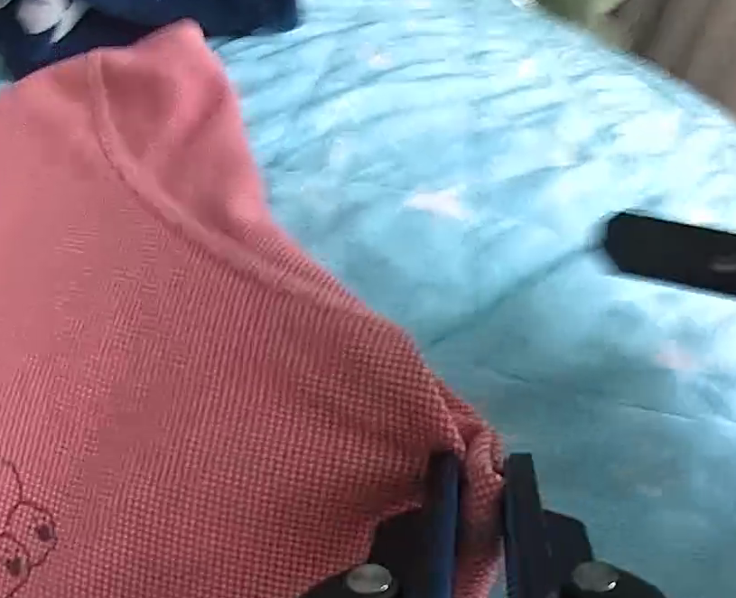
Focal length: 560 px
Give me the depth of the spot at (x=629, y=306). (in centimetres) 21.6
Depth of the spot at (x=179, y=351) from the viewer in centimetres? 14.0
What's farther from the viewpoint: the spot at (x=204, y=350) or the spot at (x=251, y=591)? spot at (x=204, y=350)
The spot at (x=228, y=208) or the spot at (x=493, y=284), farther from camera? spot at (x=493, y=284)
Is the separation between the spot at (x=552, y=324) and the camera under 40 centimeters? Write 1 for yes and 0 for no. 1
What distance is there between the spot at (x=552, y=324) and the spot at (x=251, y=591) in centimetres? 14.5
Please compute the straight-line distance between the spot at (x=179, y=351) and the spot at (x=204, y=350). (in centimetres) 0.7
